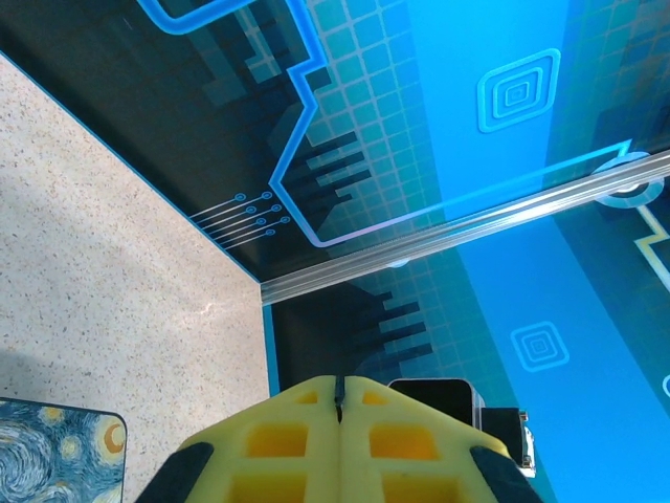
Q: Of pixel column 93, row 414 and pixel column 444, row 225, is the latter farther from the camera?
a) Yes
b) No
A: a
Q: Camera distance of pixel column 113, row 464?
a) 452 mm
b) 285 mm
A: b
Q: Say how far pixel column 599, row 128 is from pixel column 268, row 115.
a) 927 mm
b) 332 mm
c) 555 mm
d) 199 mm
A: c
Q: How much depth separates pixel column 268, row 115 from pixel column 633, row 299?
a) 258 mm
b) 367 mm
c) 181 mm
d) 127 mm
A: d
Q: Distance from pixel column 113, row 464 to pixel column 633, row 299?
a) 771 mm
b) 1416 mm
A: a
Q: What's the z-distance of pixel column 530, row 106 from the camera?
a) 619 mm
b) 1230 mm
A: a
Q: Does pixel column 599, row 128 sit beyond the 500 mm mark from the camera?
a) Yes
b) No
A: a
Q: How far is pixel column 93, row 414 located from pixel column 444, row 225?
a) 691 mm
b) 1338 mm
A: a
